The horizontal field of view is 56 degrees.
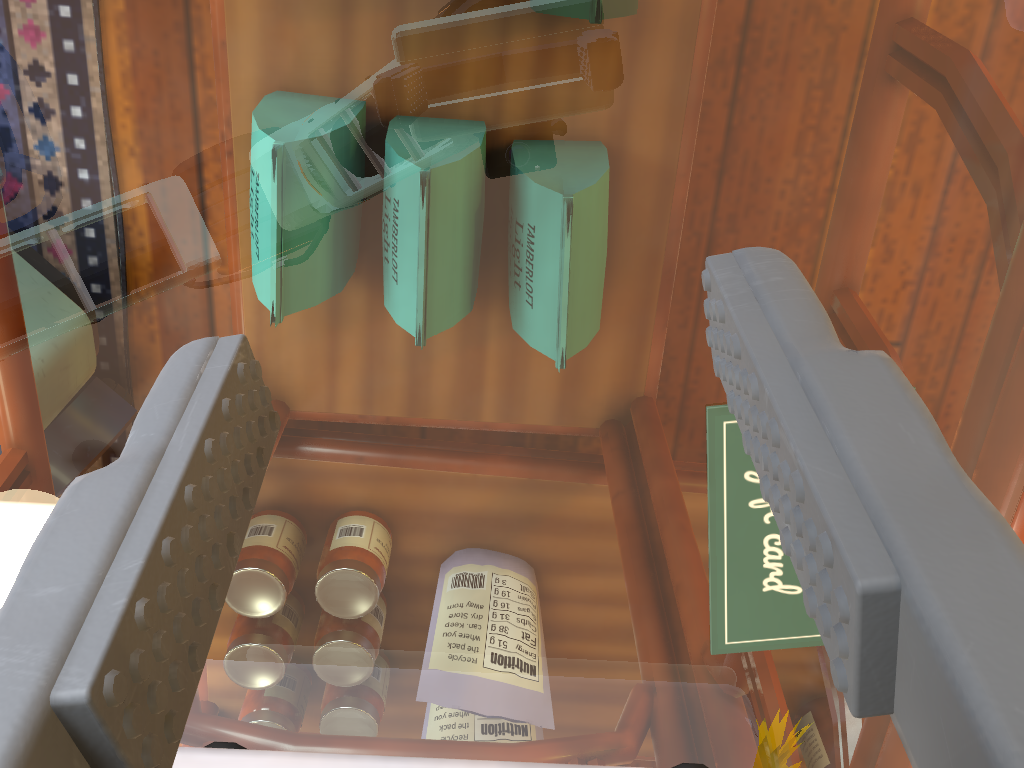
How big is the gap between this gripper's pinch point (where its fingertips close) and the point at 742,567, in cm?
16.6

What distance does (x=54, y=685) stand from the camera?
3.07 inches

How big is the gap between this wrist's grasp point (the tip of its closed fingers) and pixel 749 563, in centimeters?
16.6

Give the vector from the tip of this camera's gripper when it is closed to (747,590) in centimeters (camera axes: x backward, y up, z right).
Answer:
(-14.2, -6.8, 7.2)

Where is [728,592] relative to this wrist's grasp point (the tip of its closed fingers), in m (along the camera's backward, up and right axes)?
(-0.142, -0.069, 0.067)

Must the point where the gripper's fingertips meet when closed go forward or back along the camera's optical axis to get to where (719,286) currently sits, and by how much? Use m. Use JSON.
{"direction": "back", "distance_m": 0.019}

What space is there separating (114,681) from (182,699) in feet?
0.05

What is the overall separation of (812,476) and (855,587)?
0.01m

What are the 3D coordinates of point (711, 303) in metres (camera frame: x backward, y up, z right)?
(-0.119, 0.010, 0.025)

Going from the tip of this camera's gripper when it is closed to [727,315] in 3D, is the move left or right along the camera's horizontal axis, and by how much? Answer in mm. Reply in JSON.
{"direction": "right", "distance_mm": 29}

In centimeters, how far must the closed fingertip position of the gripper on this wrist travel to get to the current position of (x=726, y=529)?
15.5

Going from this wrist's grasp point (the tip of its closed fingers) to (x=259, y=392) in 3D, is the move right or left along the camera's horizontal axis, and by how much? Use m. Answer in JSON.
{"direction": "left", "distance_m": 0.030}

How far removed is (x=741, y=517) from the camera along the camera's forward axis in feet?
0.87

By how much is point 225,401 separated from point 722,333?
6.1cm

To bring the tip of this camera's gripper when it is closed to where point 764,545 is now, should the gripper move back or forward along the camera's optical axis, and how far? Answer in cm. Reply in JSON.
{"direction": "forward", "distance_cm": 13.4}

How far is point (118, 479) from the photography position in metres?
0.10

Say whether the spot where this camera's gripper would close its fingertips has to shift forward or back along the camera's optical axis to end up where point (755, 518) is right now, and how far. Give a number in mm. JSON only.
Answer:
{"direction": "forward", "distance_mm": 130}

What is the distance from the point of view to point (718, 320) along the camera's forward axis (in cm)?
11.5

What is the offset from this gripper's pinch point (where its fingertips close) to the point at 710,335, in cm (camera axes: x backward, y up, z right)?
(0.9, -0.2, 3.0)

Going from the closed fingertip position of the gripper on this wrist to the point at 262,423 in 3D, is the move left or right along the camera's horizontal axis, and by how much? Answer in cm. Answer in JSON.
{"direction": "left", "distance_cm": 2.9}
